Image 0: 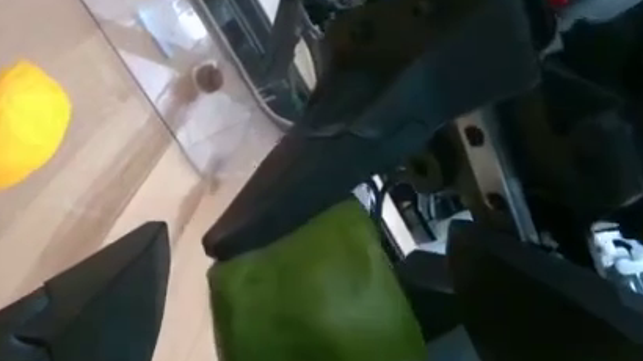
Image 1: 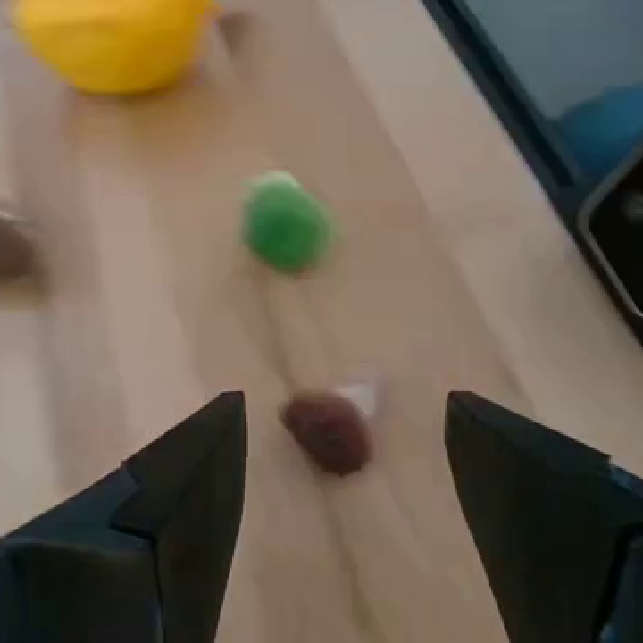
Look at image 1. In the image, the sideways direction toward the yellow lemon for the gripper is left.
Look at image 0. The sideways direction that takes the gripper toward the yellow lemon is left.
